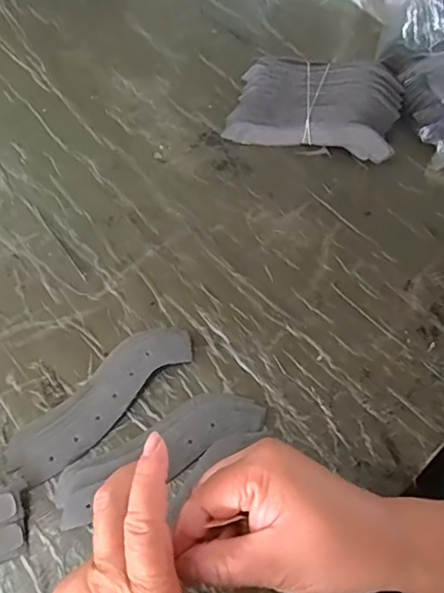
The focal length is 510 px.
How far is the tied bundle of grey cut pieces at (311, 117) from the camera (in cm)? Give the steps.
Opposite edges: (241, 93), (399, 116)
Actual size: about 18.4 cm
Size in the image = sqrt((399 - 241)^2 + (116 - 93)^2) = 160 px
Depth = focal length * actual size / size in the image = 510 * 18.4 / 160 = 58.6 cm
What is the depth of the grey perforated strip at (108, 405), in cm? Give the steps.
Opposite edges: (16, 476), (184, 330)
Actual size: about 18.5 cm
Size in the image = sqrt((184 - 16)^2 + (476 - 330)^2) = 223 px
Depth = focal length * actual size / size in the image = 510 * 18.5 / 223 = 42.3 cm
